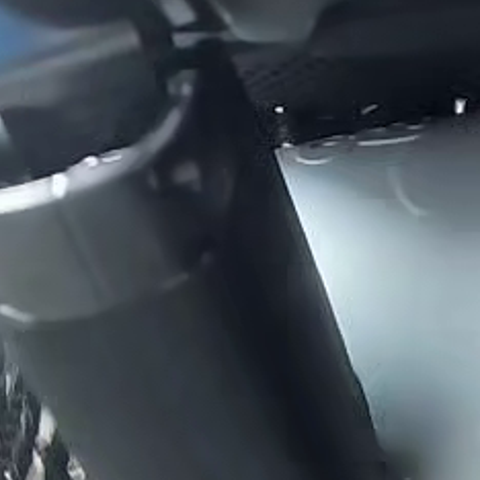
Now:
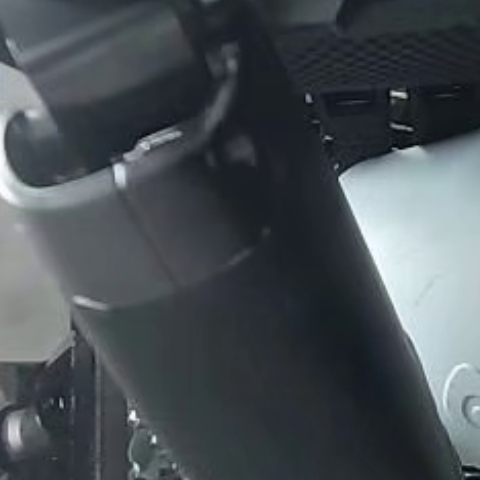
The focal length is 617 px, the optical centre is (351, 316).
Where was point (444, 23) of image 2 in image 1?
on the gripper
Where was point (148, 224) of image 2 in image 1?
moved
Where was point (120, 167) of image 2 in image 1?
moved
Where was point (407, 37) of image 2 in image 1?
on the gripper
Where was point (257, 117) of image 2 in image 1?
on the gripper
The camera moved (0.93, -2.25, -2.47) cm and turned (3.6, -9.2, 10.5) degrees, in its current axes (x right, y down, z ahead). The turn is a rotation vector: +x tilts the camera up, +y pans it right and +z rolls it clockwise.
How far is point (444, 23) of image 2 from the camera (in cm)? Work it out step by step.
In image 1: it moves with the camera, so can't triangulate
Depth by eye ≈ 6.1 cm
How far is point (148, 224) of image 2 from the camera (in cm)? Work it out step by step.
In image 1: it moved, so can't triangulate
Depth by eye ≈ 5.2 cm
